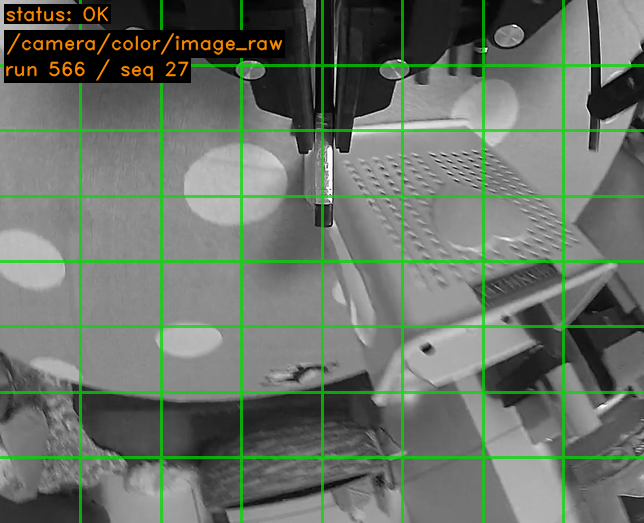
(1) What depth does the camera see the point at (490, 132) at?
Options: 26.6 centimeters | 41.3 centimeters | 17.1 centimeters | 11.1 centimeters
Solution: 26.6 centimeters
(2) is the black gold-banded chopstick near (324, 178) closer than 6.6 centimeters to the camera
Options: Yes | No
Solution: No
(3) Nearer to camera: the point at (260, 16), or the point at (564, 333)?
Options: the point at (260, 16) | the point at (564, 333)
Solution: the point at (260, 16)
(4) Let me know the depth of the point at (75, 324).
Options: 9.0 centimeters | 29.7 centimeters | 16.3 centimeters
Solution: 29.7 centimeters
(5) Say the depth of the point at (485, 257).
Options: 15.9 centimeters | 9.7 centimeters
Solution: 15.9 centimeters
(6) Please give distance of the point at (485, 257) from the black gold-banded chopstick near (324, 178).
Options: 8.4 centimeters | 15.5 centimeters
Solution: 8.4 centimeters
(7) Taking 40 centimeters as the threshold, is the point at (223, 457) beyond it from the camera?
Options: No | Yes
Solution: Yes
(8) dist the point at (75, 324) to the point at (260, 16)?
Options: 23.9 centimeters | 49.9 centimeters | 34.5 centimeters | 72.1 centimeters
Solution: 34.5 centimeters
